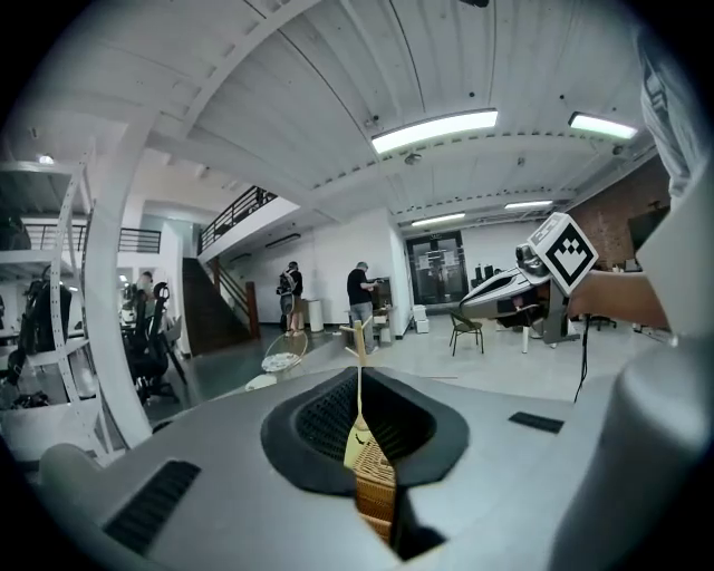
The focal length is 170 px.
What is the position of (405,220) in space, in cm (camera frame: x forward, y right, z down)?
(388.1, 116.4, -157.1)

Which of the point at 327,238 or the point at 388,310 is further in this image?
the point at 327,238

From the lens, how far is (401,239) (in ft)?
14.78

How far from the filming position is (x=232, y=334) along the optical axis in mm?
3002

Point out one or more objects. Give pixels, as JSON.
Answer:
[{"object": "wicker box", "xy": [375, 491]}]

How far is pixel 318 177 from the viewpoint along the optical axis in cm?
228.5

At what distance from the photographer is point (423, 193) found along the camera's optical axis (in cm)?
303.4

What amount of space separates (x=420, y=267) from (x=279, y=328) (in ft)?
15.26

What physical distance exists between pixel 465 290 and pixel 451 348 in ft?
10.38

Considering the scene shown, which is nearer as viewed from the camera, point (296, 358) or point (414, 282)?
point (296, 358)

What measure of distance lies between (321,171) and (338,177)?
1.014 feet

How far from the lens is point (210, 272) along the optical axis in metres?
4.39

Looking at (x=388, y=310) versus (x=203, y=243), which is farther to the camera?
(x=203, y=243)

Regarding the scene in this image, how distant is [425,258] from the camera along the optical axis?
528.8cm

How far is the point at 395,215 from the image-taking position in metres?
3.96

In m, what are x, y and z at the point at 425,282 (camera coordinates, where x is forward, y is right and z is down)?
(5.340, 2.241, -0.058)

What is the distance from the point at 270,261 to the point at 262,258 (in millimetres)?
406

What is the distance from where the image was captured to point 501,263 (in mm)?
4161
